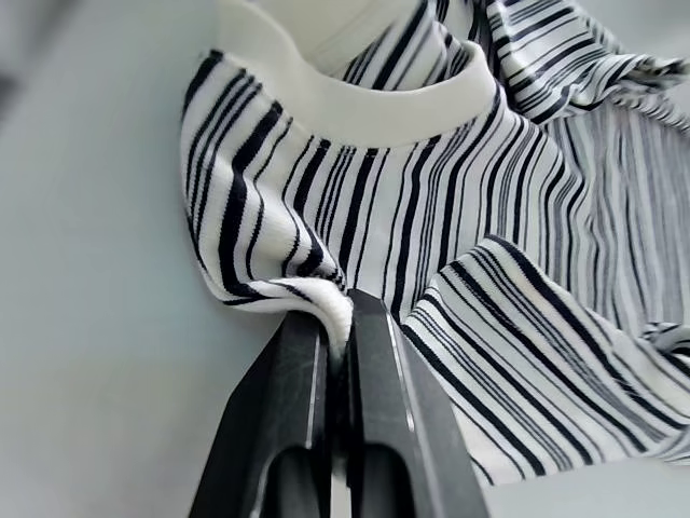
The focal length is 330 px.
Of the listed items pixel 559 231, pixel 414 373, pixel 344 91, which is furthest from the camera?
pixel 559 231

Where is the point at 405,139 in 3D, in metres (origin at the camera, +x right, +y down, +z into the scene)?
(0.022, -0.050, 0.117)

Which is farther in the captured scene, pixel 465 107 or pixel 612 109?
pixel 612 109

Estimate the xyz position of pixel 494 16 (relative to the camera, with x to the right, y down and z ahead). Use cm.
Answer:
(7.8, -13.5, 16.8)

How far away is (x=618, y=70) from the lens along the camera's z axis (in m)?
0.189

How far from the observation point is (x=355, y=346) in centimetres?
6.5

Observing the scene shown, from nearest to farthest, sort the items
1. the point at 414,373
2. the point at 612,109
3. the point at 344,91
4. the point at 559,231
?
the point at 414,373, the point at 344,91, the point at 559,231, the point at 612,109

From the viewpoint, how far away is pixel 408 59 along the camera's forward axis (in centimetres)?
11.4

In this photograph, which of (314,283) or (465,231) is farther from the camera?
(465,231)

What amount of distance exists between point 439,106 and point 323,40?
0.149ft

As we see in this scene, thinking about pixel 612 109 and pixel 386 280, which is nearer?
pixel 386 280

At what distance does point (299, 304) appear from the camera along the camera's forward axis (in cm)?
7.2

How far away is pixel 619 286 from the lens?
157 mm

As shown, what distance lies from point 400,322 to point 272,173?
2.42 inches

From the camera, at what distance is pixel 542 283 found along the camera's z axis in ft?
0.386

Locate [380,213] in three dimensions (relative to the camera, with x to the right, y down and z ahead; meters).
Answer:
(0.013, -0.023, 0.113)

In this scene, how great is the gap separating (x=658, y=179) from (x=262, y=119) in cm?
23.3

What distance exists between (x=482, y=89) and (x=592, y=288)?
0.329 feet

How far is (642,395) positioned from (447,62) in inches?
5.80

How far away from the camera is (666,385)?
0.126 m

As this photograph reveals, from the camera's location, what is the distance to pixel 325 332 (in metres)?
0.070

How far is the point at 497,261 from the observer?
11.7 centimetres

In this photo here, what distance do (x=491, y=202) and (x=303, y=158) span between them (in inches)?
3.01
